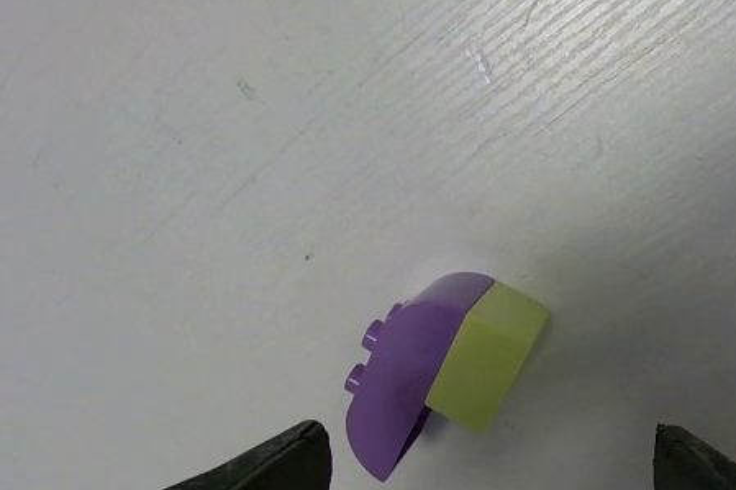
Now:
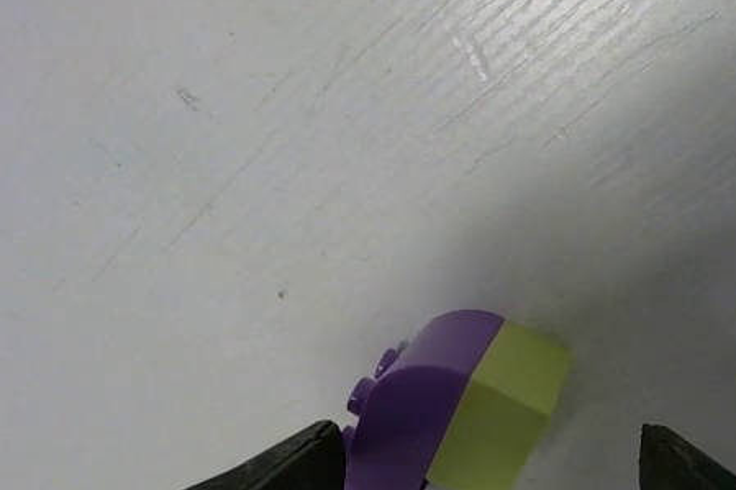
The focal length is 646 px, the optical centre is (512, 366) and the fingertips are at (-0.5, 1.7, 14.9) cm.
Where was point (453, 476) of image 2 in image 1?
[446, 403]
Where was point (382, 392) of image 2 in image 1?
[390, 335]
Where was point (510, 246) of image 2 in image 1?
[502, 219]
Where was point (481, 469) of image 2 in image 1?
[470, 397]
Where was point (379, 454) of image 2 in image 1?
[385, 386]
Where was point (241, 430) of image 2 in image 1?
[261, 381]
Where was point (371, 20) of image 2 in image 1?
[401, 33]
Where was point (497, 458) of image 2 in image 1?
[483, 387]
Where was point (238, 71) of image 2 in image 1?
[289, 68]
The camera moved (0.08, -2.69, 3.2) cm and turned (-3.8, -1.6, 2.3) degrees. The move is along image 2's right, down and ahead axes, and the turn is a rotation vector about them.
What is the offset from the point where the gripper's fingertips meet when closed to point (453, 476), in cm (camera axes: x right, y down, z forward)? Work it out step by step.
In image 1: (446, 403)
Lens distortion: small
With the camera's turn undone = (446, 403) rotated by (3.8, 1.6, -2.3) degrees = (465, 362)
Disparity in y = 362 − 476 = -114 px
Pixels from centre = 362 − 366 = -4 px
Depth = (focal length × move down − pixels from centre × move ahead) ÷ disparity = (646 × (-2.69) − (-4) × 3.2) ÷ (-114) = (-1737.74 − (-12.8)) ÷ (-114) = -1724.94 ÷ (-114) = 15.1 cm
Right of the camera = (x − centre x) × depth ÷ focal length = (453 − 512) × 15.1 ÷ 646 = -1.4 cm
Down from the camera = (y − centre y) × depth ÷ focal length = (476 − 366) × 15.1 ÷ 646 = 2.6 cm
From the fingertips = (right, down, depth) − fingertips = (-1.4, 2.6, 15.1) − (-0.5, 1.7, 14.9) = (-0.9, 0.9, 0.2) cm
Between the fingers? yes
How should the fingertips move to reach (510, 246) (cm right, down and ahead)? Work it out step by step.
In image 1: (502, 219)
Lens distortion: small
With the camera's turn undone = (502, 219) rotated by (3.8, 1.6, -2.3) degrees = (513, 173)
Disparity in y = 173 − 246 = -73 px
Pixels from centre = 173 − 366 = -193 px
Depth = (focal length × move down − pixels from centre × move ahead) ÷ disparity = (646 × (-2.69) − (-193) × 3.2) ÷ (-73) = (-1737.74 − (-617.6)) ÷ (-73) = -1120.14 ÷ (-73) = 15.3 cm
Right of the camera = (x − centre x) × depth ÷ focal length = (510 − 512) × 15.3 ÷ 646 = 0.0 cm
Down from the camera = (y − centre y) × depth ÷ focal length = (246 − 366) × 15.3 ÷ 646 = -2.8 cm
From the fingertips = (right, down, depth) − fingertips = (0.0, -2.8, 15.3) − (-0.5, 1.7, 14.9) = (0.5, -4.5, 0.4) cm
Between the fingers? no
